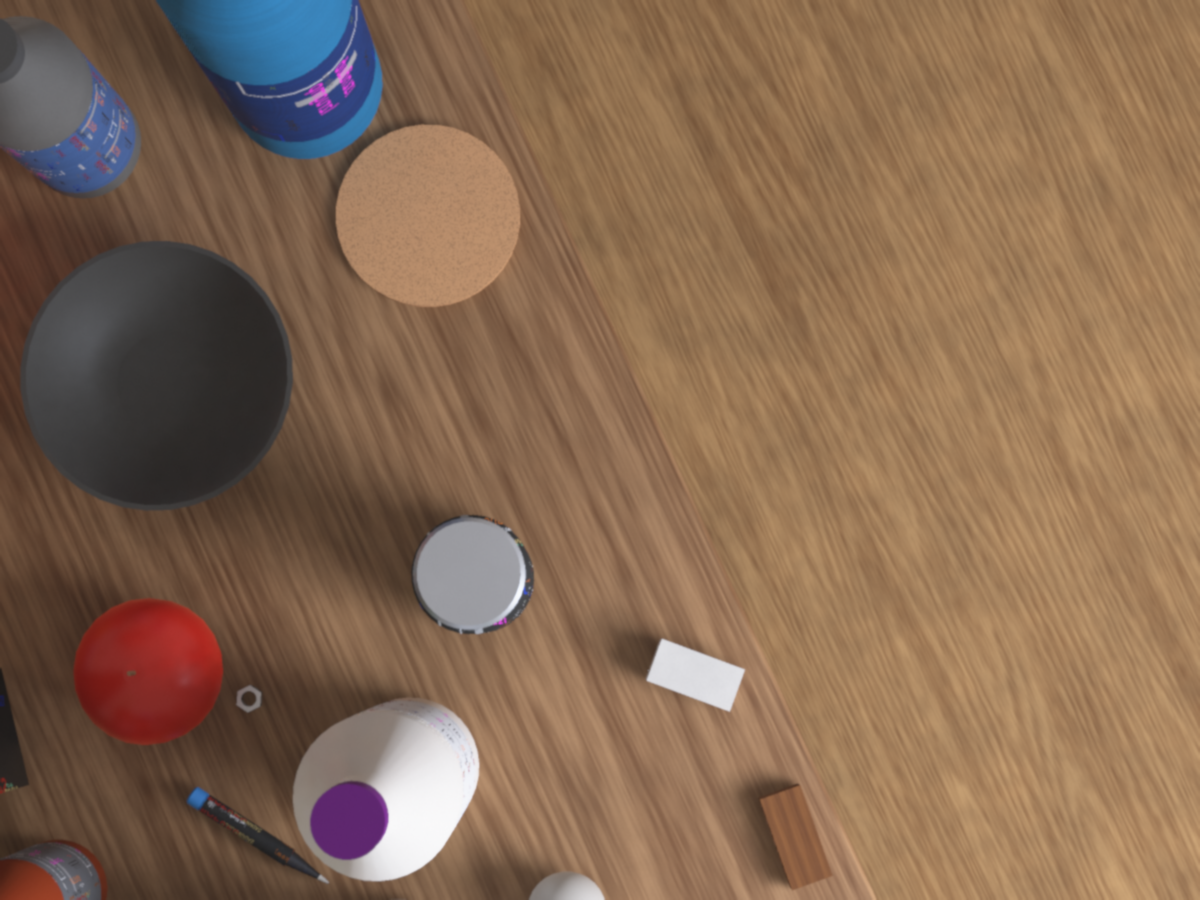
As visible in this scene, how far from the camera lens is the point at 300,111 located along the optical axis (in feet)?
3.351

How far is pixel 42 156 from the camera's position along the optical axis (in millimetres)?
1017

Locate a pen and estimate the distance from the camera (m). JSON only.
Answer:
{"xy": [250, 832], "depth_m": 1.077}

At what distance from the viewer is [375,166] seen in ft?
3.661

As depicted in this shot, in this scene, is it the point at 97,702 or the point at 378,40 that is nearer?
the point at 97,702

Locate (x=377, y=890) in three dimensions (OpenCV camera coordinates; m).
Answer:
(-0.122, 0.241, 1.085)

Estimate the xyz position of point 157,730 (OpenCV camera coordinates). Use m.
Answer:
(-0.231, 0.146, 1.034)

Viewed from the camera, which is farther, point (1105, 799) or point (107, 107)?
point (1105, 799)

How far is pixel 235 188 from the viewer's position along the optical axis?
1.118m

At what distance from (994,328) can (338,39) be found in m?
1.001

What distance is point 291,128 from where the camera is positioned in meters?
1.051

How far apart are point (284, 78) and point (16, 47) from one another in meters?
0.125

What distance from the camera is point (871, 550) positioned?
1813mm

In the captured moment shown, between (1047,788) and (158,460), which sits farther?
(1047,788)

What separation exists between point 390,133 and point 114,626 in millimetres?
314

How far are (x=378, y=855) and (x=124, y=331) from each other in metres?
0.379

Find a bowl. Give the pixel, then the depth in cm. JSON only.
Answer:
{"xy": [156, 375], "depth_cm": 110.4}

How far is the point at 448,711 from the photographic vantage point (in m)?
1.080

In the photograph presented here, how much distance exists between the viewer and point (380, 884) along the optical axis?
42.74 inches
